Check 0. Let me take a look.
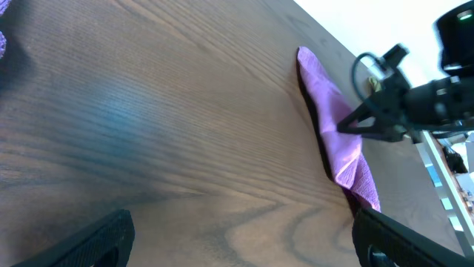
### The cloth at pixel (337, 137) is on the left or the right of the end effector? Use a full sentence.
The cloth at pixel (337, 137) is positioned to the gripper's right.

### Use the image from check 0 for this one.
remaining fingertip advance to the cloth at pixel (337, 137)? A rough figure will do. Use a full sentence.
The approach depth from the fingertips to the cloth at pixel (337, 137) is about 0.27 m.

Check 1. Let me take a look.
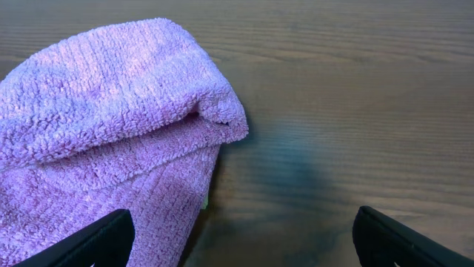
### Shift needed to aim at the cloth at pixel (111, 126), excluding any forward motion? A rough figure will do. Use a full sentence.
The planar move that aligns the end effector with the cloth at pixel (111, 126) is 0.08 m to the left and 0.01 m up.

